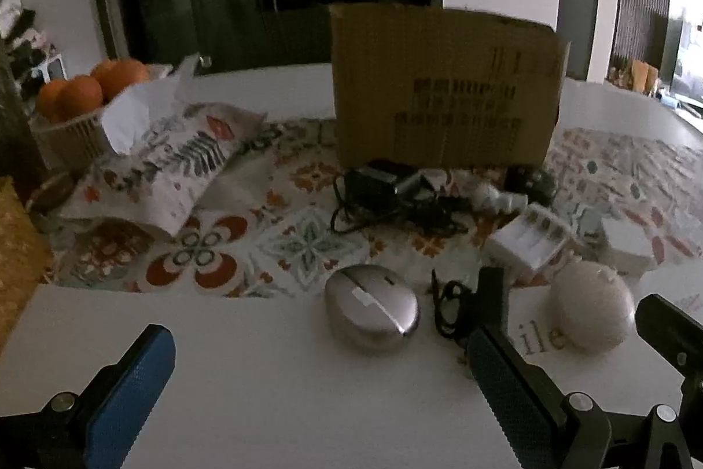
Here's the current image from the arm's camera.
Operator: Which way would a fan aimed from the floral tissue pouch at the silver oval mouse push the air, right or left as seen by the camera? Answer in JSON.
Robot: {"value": "right"}
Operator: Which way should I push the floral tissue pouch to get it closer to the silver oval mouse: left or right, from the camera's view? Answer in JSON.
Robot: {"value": "right"}
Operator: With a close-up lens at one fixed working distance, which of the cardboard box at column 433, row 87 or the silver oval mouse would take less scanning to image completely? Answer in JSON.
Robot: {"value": "the silver oval mouse"}
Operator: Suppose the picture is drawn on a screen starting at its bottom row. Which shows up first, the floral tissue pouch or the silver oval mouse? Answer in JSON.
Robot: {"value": "the silver oval mouse"}
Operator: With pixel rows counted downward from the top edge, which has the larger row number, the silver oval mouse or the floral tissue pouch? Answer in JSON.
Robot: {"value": "the silver oval mouse"}
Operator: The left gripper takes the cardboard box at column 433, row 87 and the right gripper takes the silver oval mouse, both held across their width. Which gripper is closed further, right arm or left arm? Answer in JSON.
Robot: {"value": "right arm"}
